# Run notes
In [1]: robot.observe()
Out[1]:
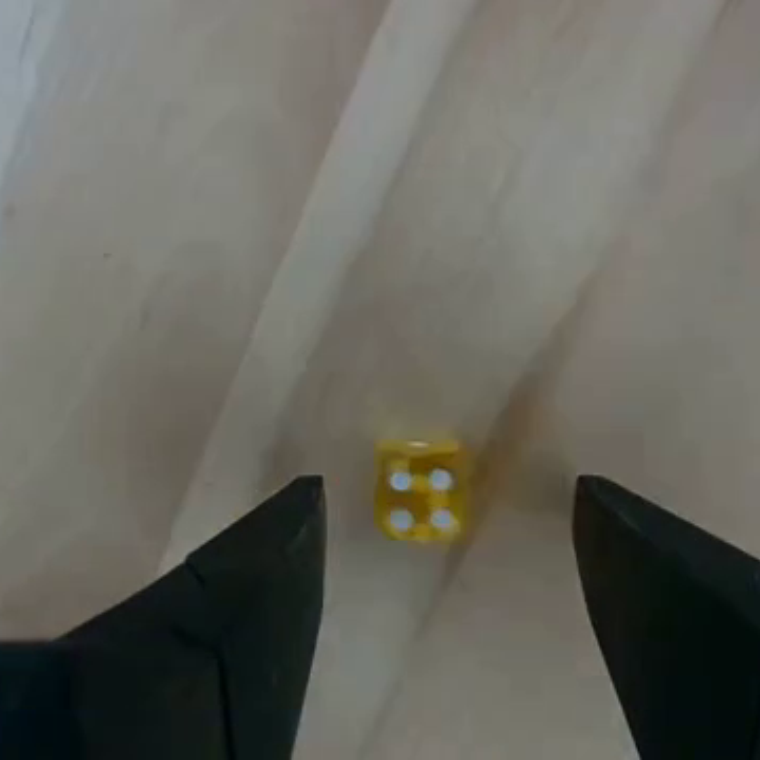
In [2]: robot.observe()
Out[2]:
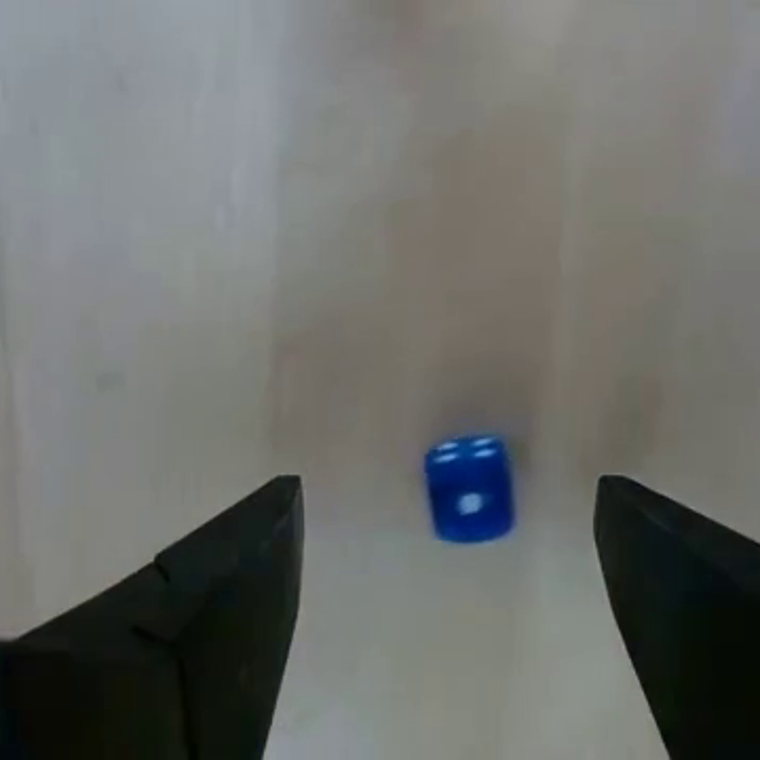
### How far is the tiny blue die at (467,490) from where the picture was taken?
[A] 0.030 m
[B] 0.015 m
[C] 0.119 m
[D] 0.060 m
C

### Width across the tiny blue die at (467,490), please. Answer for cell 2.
0.014 m.

